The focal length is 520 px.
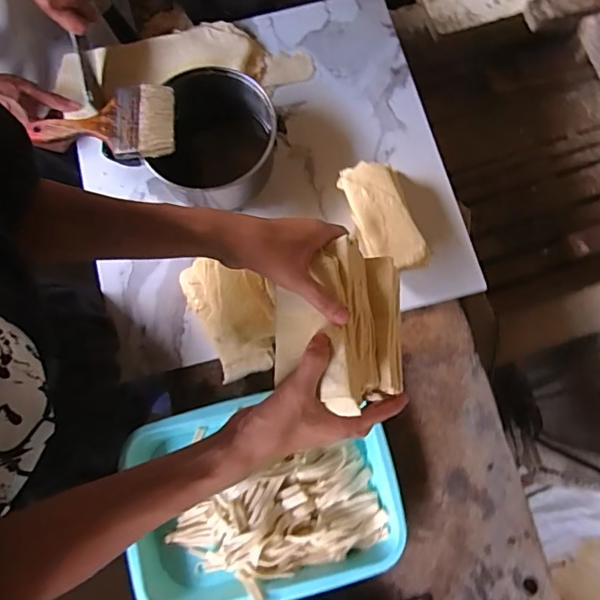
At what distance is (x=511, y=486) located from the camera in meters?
0.642

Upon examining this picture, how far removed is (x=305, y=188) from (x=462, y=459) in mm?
408

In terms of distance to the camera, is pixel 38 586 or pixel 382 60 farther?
pixel 382 60

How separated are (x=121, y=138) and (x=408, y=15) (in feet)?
2.372

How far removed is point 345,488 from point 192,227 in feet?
1.221

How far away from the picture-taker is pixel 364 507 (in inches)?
24.43

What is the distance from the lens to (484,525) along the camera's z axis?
63.0 cm

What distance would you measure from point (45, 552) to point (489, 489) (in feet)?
1.624

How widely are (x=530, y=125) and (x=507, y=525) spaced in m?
0.883

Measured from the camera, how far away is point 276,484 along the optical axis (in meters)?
0.606

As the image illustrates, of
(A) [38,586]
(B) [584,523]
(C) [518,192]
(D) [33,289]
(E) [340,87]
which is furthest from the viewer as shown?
(B) [584,523]

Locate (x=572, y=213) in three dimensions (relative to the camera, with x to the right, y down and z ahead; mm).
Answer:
(568, -181, 1077)

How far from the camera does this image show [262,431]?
0.420m

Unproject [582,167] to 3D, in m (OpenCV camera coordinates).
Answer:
(0.621, -0.291, 1.138)

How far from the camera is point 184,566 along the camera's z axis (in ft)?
2.035

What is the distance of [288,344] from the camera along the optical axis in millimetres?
468

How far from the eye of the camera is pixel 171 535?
614mm

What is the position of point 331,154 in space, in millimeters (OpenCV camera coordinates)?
(45, -204, 725)

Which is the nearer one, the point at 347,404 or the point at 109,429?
the point at 347,404

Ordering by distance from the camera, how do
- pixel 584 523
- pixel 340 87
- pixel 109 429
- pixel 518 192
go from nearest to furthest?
pixel 109 429 → pixel 340 87 → pixel 518 192 → pixel 584 523

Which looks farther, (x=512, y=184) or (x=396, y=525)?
(x=512, y=184)

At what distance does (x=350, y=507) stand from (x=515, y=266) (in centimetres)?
70.0

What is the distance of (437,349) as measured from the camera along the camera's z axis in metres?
0.677
